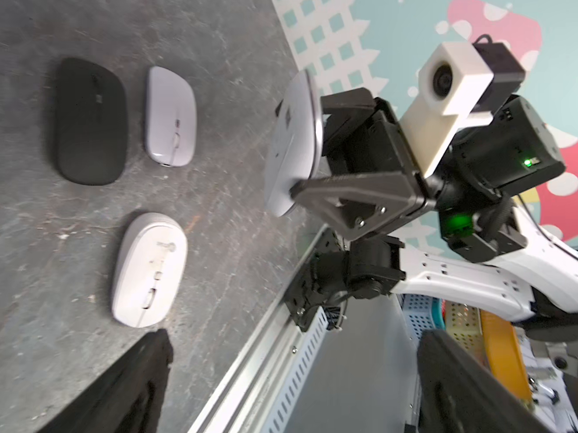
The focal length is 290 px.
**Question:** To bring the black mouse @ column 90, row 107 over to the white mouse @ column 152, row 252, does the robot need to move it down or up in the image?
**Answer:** down

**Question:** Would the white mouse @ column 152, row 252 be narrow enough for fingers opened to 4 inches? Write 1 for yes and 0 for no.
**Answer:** 1

